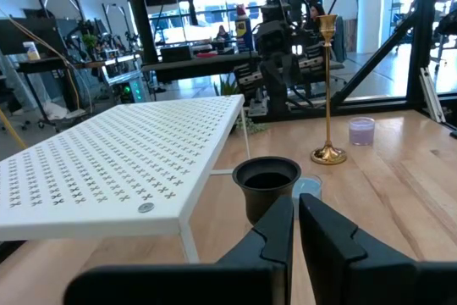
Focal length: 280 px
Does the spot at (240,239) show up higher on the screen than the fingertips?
no

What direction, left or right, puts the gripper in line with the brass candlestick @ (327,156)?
right

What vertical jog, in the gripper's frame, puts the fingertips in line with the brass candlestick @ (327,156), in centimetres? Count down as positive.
11.6

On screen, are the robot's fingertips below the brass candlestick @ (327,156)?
yes

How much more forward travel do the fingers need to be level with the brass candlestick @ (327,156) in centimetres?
37.2

